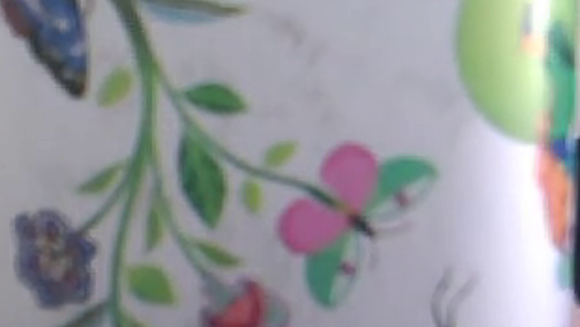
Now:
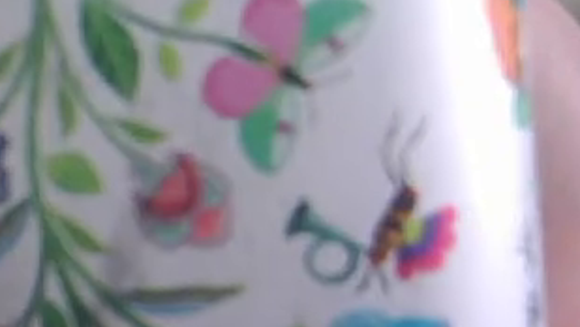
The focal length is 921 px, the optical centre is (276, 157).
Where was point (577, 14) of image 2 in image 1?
hidden
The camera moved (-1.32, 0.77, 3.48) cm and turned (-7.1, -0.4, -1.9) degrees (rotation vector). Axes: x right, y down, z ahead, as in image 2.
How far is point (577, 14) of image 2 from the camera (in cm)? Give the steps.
Same point in image 1: hidden, so can't triangulate
Depth by eye ≈ 29.7 cm
